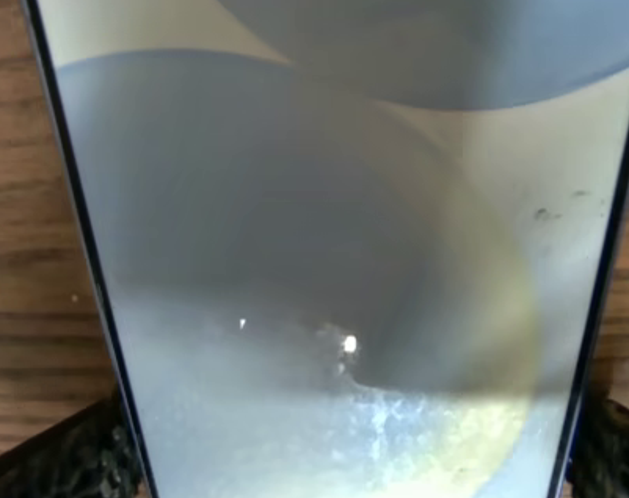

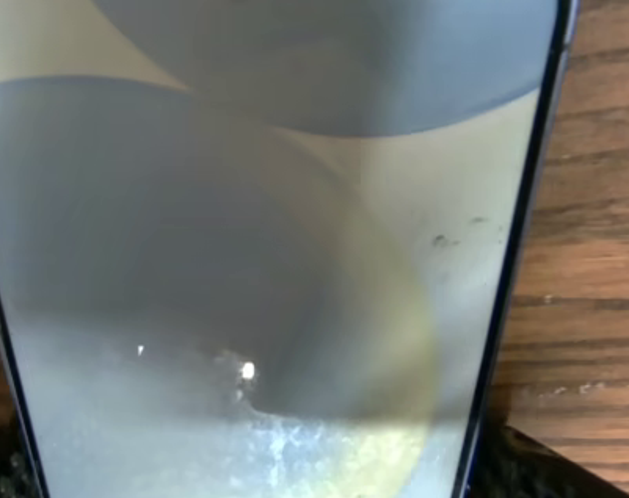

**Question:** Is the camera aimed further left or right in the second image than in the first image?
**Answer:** right

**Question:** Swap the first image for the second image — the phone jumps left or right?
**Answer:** left

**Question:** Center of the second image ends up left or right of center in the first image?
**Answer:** right

